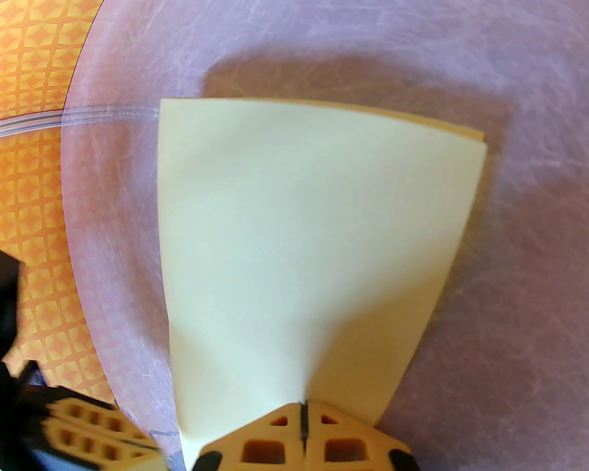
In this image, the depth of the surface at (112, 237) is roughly 20 cm.
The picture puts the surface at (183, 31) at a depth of 10 cm.
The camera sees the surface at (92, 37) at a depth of 25 cm.
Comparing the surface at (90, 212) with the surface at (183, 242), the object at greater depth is the surface at (90, 212).
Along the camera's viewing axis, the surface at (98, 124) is 20 cm out.
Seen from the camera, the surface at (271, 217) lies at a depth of 8 cm.
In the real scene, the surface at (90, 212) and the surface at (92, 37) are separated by 25 cm, point to point.
